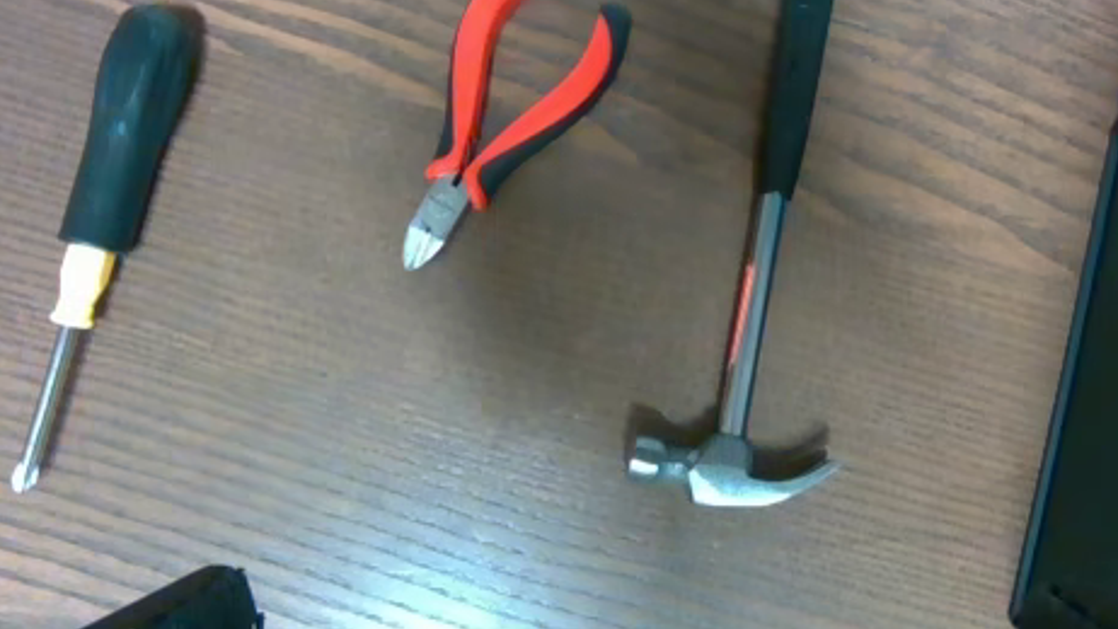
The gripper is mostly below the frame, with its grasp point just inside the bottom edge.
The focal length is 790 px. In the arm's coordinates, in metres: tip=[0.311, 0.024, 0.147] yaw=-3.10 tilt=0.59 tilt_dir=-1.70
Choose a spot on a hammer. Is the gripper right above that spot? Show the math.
Hammer: at (710, 468)
Spot straight below the gripper: (578, 505)
Gap right in the picture ≈ 0.041 m
Gap up in the picture ≈ 0.013 m
Picture right, in the arm's axes = (cos(yaw), sin(yaw)) = (cos(-3.10), sin(-3.10)) = (-0.999, -0.042)
Picture up, in the arm's axes = (-sin(yaw), cos(yaw)) = (0.042, -0.999)
Move = gap right × picture right + gap up × picture up = 0.041 × (-0.999, -0.042) + 0.013 × (0.042, -0.999) = (-0.040, -0.015) m
Goal = tip + move = (0.311, 0.024) + (-0.040, -0.015) = (0.271, 0.009) m
Distance to move = √((-0.040)² + (-0.015)²) = 0.043 m
Lined up (within 0.02 m)? 0.043 ≥ 0.02, so no
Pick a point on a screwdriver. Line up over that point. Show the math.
Screwdriver: at (148, 59)
Spot straight below the gripper: (578, 505)
Gap right in the picture ≈ -0.133 m
Gap up in the picture ≈ 0.133 m
Picture right, in the arm's axes = (cos(yaw), sin(yaw)) = (cos(-3.10), sin(-3.10)) = (-0.999, -0.042)
Picture up, in the arm's axes = (-sin(yaw), cos(yaw)) = (0.042, -0.999)
Move = gap right × picture right + gap up × picture up = -0.133 × (-0.999, -0.042) + 0.133 × (0.042, -0.999) = (0.138, -0.127) m
Goal = tip + move = (0.311, 0.024) + (0.138, -0.127) = (0.449, -0.103) m
Distance to move = √(0.138² + (-0.127)²) = 0.188 m
Lined up before the move (within 0.02 m)? 0.188 ≥ 0.02, so no
